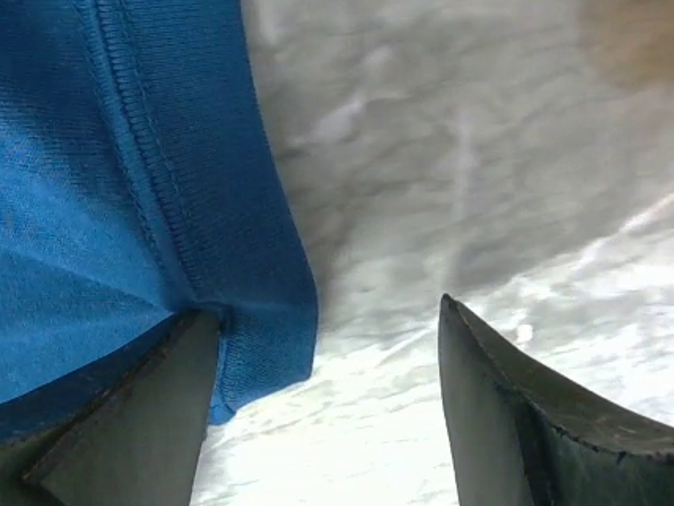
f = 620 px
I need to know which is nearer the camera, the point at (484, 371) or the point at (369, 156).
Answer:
the point at (484, 371)
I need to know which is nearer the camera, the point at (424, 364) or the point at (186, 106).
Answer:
the point at (186, 106)
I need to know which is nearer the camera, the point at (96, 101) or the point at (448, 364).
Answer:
the point at (96, 101)
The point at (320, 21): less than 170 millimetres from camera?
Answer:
yep
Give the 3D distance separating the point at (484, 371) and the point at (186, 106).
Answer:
69 millimetres
